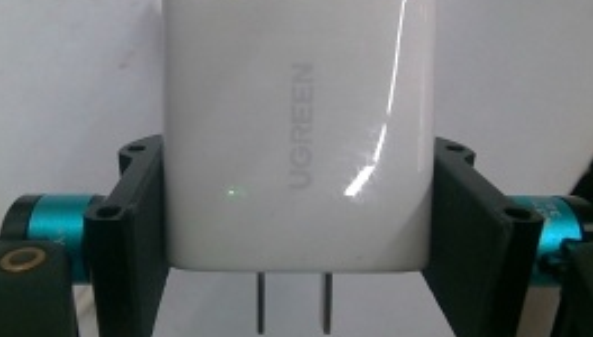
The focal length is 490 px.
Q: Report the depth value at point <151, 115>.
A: About 23.7 cm.
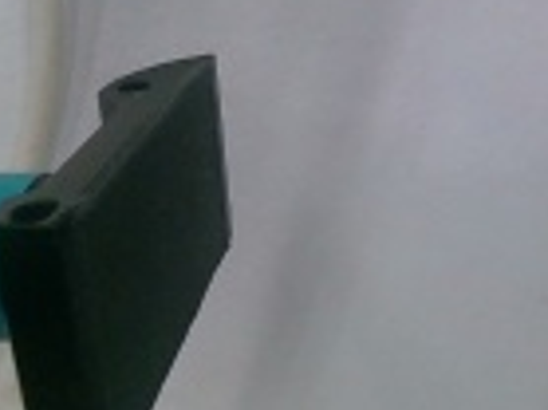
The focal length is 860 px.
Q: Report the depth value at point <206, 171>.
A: About 11.9 cm.
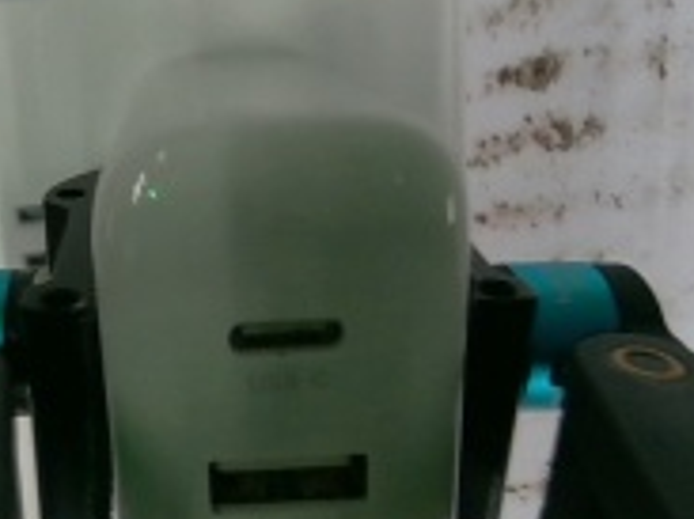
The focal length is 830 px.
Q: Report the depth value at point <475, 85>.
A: About 14.1 cm.
